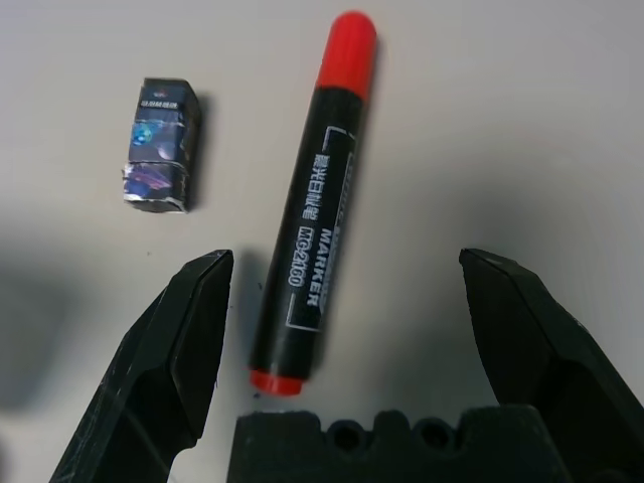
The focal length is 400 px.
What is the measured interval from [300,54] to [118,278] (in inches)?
4.14

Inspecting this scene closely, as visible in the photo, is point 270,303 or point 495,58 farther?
point 495,58

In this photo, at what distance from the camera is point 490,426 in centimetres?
6.0

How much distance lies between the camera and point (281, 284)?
4.61 inches

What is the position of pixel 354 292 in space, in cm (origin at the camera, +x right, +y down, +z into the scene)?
(1.3, 1.7, 13.1)

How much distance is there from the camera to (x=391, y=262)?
133 mm

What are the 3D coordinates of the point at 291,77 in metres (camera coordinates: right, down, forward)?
(-0.010, -0.061, 0.149)

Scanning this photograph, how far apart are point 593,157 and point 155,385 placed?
0.151 m

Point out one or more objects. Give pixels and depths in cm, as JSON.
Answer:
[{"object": "tiny dark block", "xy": [159, 145], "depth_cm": 12.8}, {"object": "red marker", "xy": [311, 202], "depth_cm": 12.2}]

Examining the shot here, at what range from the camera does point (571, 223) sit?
0.132 m

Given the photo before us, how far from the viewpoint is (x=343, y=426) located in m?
0.065

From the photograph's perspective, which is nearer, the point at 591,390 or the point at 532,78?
the point at 591,390

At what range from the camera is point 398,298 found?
0.130 meters

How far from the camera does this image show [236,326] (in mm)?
131

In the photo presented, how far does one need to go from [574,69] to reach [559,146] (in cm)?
3.1

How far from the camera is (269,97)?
147mm

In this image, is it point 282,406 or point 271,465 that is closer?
point 271,465

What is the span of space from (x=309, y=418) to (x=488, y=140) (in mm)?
117
